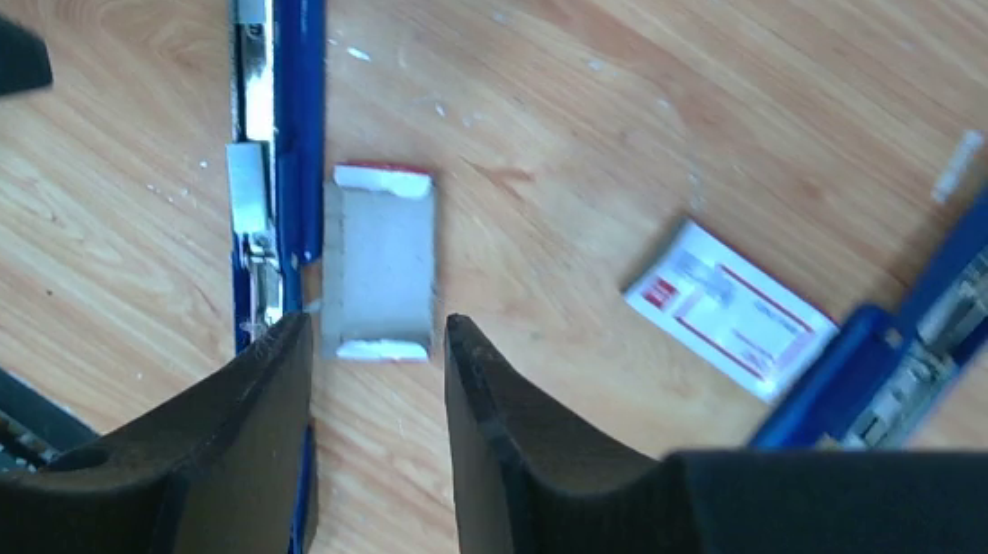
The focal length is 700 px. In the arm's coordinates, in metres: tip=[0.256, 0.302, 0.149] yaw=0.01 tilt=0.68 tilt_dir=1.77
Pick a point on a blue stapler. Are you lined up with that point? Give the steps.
Blue stapler: pixel (889, 366)
Where the gripper would land if lowered vertically: (440, 224)
Offset right in the image ≈ 0.161 m
Offset up in the image ≈ -0.041 m
Image right, in the arm's axes = (cos(yaw), sin(yaw)) = (cos(0.01), sin(0.01)) = (1.000, 0.010)
Image up, in the arm's axes = (-sin(yaw), cos(yaw)) = (-0.010, 1.000)
Move = offset right · image right + offset up · image up = 0.161 · (1.000, 0.010) + (-0.041) · (-0.010, 1.000) = (0.161, -0.039) m
Target = tip + move = (0.256, 0.302) + (0.161, -0.039) = (0.417, 0.263) m
Length of the move = √(0.161² + (-0.039)²) = 0.166 m
Lined up (within 0.02 m)? 0.166 ≥ 0.02, so no
